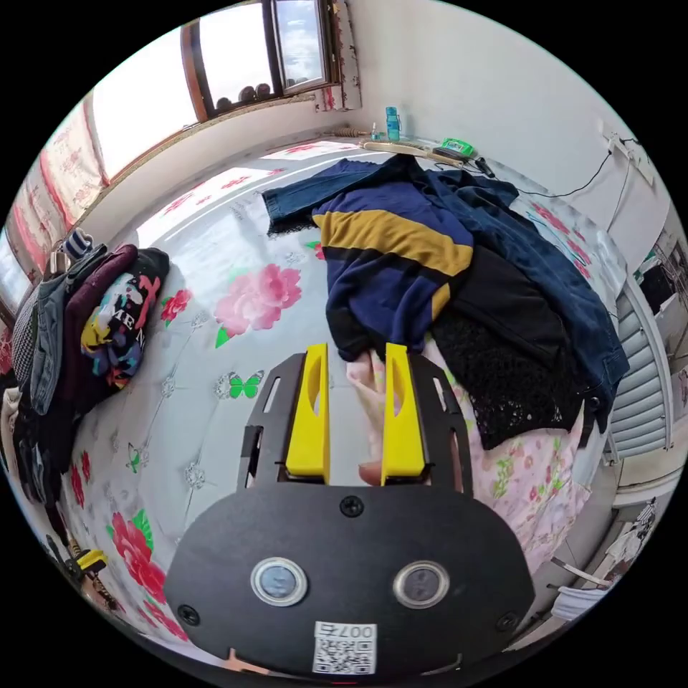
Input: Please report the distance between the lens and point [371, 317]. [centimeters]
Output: about 29 cm
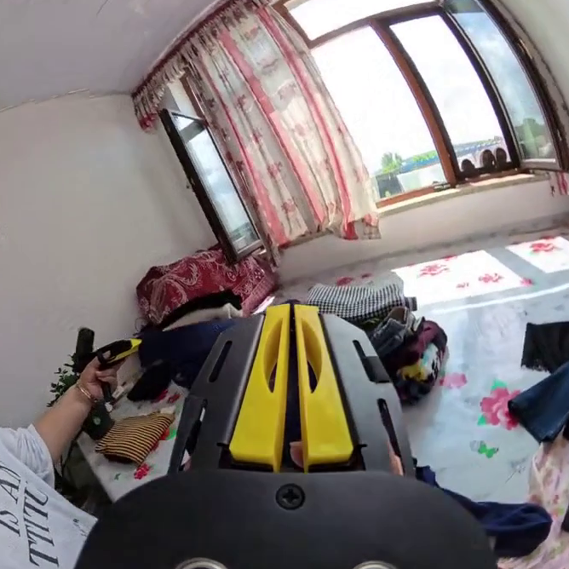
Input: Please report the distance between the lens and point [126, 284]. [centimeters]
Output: about 158 cm
